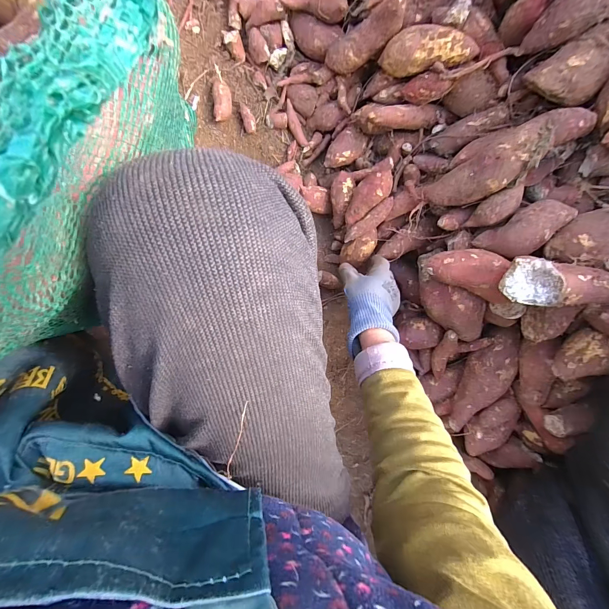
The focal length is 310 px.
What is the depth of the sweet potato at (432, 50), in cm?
41.5
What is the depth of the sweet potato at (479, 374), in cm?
52.9
